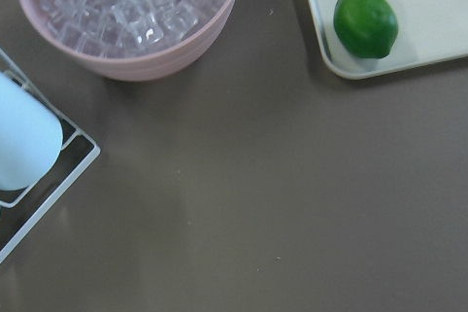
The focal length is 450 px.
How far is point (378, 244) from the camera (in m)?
0.420
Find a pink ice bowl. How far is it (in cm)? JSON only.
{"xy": [128, 28], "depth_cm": 41.2}
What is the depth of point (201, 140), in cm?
45.3
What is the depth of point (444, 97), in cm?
44.5
